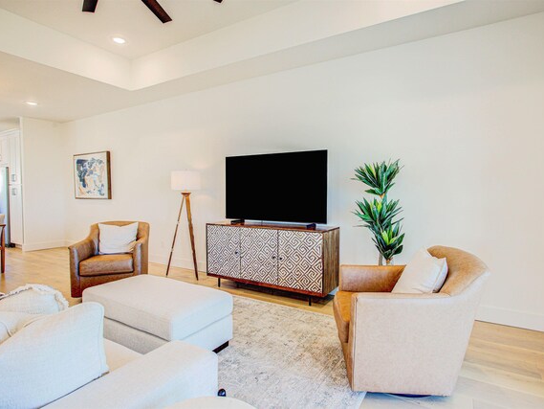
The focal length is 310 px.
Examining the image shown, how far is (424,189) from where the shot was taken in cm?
308

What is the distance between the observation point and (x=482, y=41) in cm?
279

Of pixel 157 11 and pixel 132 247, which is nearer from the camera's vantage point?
pixel 157 11

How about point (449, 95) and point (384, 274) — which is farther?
point (449, 95)

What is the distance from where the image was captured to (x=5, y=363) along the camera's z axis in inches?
32.9

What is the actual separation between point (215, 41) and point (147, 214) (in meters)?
3.13

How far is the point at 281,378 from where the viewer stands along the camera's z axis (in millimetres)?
2036

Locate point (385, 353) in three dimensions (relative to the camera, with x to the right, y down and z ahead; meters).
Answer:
(0.64, 0.84, 1.74)

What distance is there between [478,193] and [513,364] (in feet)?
4.72

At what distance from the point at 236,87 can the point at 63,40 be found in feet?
6.97

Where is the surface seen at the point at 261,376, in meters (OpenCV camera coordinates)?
(-0.07, 1.14, 2.06)

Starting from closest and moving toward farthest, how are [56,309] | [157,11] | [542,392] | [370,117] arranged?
1. [56,309]
2. [542,392]
3. [157,11]
4. [370,117]

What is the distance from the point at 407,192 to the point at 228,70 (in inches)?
101

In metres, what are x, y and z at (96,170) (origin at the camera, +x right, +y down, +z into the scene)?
(-3.46, -0.66, 6.27)

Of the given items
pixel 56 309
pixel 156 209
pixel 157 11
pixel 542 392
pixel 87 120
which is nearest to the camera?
pixel 56 309

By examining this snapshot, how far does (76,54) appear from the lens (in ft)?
13.2

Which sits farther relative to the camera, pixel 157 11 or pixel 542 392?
pixel 157 11

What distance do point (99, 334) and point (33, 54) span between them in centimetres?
397

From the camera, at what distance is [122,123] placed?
579 cm

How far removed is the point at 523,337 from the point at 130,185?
5.85m

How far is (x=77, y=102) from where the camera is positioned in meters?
5.29

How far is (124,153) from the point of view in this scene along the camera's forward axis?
19.0 feet

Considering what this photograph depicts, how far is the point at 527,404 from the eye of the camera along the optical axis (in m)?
1.76
